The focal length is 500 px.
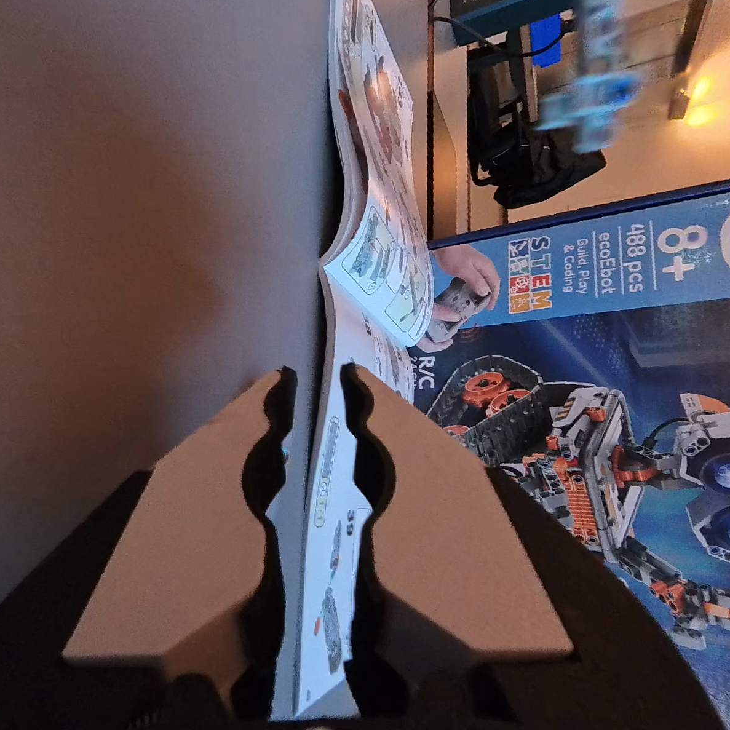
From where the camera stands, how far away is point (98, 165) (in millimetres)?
118

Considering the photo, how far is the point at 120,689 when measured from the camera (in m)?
0.05

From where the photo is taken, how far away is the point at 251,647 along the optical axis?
6.7 centimetres

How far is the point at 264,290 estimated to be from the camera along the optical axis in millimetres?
182

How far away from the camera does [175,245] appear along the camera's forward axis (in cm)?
14.0

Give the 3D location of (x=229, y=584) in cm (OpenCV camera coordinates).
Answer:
(-2.0, 3.2, 6.8)

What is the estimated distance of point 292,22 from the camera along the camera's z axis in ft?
0.72

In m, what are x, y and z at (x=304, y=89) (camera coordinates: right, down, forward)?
(-0.028, -0.117, 0.225)

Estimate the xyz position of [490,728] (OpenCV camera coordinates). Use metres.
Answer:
(0.013, 0.039, 0.050)

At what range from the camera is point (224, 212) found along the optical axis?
16.3 centimetres

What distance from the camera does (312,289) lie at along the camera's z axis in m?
0.22

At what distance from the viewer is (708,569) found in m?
0.24
